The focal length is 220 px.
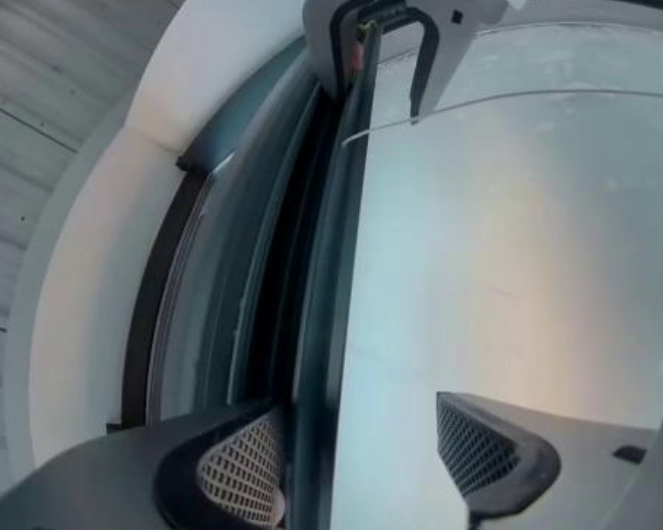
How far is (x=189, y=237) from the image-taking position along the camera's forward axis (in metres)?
0.676

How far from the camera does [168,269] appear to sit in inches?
24.93

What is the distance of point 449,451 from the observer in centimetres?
6.5

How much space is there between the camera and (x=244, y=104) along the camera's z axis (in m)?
0.506

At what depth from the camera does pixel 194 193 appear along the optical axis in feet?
2.417

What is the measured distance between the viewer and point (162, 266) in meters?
0.627

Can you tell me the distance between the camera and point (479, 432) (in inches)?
1.92

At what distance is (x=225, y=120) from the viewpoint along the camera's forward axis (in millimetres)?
558

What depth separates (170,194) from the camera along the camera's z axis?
2.286ft
